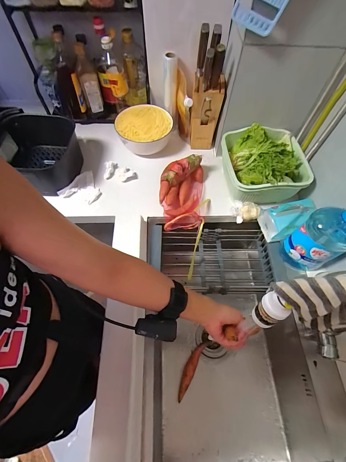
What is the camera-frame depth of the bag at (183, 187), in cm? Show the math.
Edge pixels: (189, 155), (188, 229)
Physical size across the view ≈ 22.9 cm
Size in pixels = √((189 − 188)² + (229 − 155)²) = 74 px
Focal length ≈ 230 px
Depth = focal length × physical size / size in pixels = 230 × 22.9 / 74 = 71.2 cm
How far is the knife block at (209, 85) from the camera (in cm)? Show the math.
Edge pixels: (217, 23), (202, 149)
Physical size across the view ≈ 40.3 cm
Size in pixels = √((217 − 202)² + (149 − 23)²) = 127 px
Depth = focal length × physical size / size in pixels = 230 × 40.3 / 127 = 73.0 cm
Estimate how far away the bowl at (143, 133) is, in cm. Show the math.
Edge pixels: (114, 125), (173, 125)
Physical size across the view ≈ 20.8 cm
Size in pixels = 173 − 114 = 59 px
Depth = focal length × physical size / size in pixels = 230 × 20.8 / 59 = 81.1 cm
